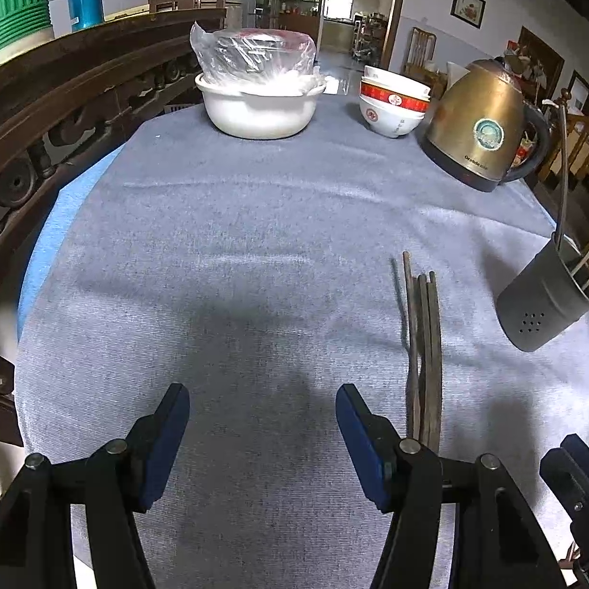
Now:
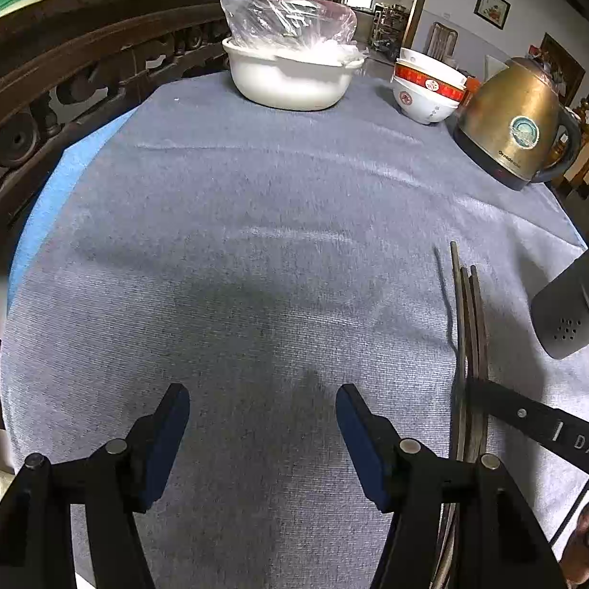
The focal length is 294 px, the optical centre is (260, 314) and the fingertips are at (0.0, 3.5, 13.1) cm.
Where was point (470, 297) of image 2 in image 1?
[426, 301]
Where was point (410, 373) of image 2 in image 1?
[363, 373]
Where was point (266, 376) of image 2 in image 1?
[232, 382]
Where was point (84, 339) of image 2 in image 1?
[85, 357]
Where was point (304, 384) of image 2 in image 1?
[266, 387]
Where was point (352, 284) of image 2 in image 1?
[308, 299]
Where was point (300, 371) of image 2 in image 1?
[262, 376]
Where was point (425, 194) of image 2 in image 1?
[385, 209]
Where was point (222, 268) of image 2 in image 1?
[196, 293]
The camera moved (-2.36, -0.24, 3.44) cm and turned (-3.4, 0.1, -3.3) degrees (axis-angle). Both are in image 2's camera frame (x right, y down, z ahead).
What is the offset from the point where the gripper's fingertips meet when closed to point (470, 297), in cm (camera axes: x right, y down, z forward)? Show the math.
In image 1: (426, 301)
Lens distortion: too large to triangulate
Depth by eye ≈ 18.9 cm
Right of the camera ≈ 16.7 cm
Down from the camera ≈ -1.3 cm
Offset = (right, down, depth) − fingertips = (16.7, -1.3, 18.9) − (0.0, 3.5, 13.1) = (16.7, -4.8, 5.8) cm
Is that point where the fingertips would close? no
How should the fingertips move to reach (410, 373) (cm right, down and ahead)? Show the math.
In image 1: (363, 373)
Lens distortion: too large to triangulate
Depth by eye ≈ 16.5 cm
Right of the camera ≈ 9.5 cm
Down from the camera ≈ 3.7 cm
Offset = (right, down, depth) − fingertips = (9.5, 3.7, 16.5) − (0.0, 3.5, 13.1) = (9.5, 0.2, 3.4) cm
Is that point where the fingertips would close? no
